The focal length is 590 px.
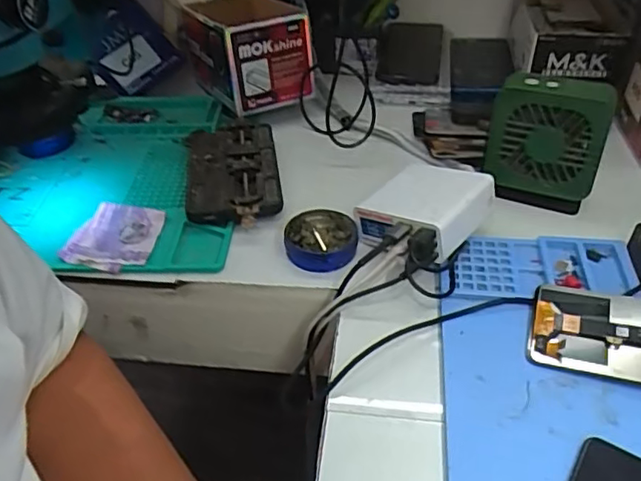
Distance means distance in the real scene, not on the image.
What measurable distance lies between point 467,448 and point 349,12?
591 mm

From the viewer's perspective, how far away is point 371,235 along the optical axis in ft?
1.62

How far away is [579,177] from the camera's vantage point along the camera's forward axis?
0.51 metres

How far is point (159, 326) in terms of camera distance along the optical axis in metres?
0.53

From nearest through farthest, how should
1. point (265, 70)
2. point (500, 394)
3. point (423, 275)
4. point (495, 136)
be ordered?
point (500, 394), point (423, 275), point (495, 136), point (265, 70)

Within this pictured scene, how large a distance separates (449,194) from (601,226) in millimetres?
163

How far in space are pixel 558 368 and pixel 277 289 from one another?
8.49 inches

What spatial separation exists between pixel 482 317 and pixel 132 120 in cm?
46.0

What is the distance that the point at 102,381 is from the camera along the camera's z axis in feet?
1.23

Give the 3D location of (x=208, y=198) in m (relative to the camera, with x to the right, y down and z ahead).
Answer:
(-0.101, -0.038, 0.533)

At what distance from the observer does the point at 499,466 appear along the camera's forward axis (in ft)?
1.15

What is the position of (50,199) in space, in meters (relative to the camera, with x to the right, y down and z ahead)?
(-0.267, -0.041, 0.583)

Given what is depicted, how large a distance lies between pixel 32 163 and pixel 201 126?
18.1cm

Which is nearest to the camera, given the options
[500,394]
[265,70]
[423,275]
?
[500,394]

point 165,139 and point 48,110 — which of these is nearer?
point 48,110

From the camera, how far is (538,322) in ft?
1.36

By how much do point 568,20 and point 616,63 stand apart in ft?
0.28

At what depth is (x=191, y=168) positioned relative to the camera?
57.5cm

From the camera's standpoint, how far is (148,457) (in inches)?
13.22

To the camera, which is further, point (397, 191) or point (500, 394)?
point (397, 191)

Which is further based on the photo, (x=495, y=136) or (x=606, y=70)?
(x=606, y=70)

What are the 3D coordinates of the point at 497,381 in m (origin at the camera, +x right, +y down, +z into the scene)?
(0.117, 0.093, 0.392)

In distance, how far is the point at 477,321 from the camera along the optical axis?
1.413ft
